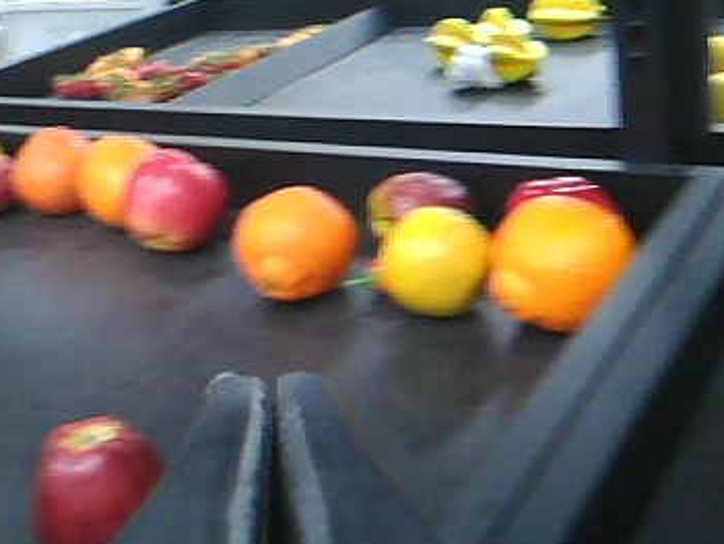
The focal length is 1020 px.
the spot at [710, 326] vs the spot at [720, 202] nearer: The spot at [710, 326]
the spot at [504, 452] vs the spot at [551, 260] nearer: The spot at [504, 452]
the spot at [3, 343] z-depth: 0.821 m
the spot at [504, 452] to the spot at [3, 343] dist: 0.482 m
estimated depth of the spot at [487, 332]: 0.754 m
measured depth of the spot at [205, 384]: 0.725 m
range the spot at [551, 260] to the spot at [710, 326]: 0.117 m
